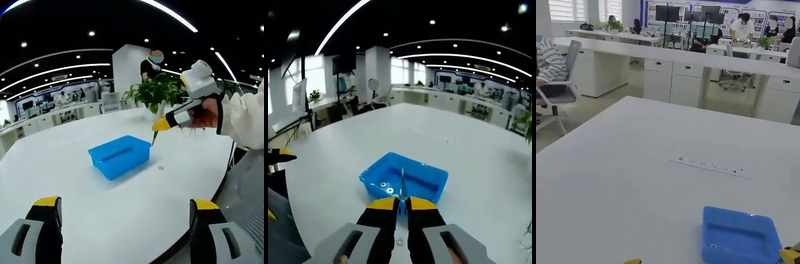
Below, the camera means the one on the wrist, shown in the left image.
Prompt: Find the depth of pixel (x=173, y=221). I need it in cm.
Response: 15.9 centimetres

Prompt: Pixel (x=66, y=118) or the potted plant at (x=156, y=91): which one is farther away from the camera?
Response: pixel (x=66, y=118)

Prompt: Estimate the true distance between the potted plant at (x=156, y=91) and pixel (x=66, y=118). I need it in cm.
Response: 437.9 centimetres

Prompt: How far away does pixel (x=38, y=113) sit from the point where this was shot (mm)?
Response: 3896 millimetres

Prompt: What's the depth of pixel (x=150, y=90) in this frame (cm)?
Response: 69.3 centimetres

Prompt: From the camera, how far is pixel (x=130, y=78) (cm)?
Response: 298.9 centimetres

